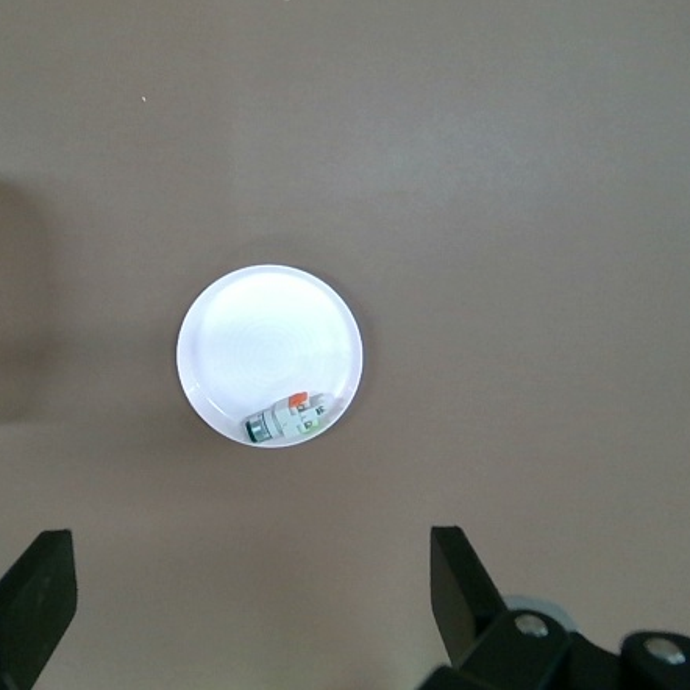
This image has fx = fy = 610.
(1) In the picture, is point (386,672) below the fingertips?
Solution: yes
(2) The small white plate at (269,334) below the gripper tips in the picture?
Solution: no
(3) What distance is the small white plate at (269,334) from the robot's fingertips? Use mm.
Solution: 442 mm
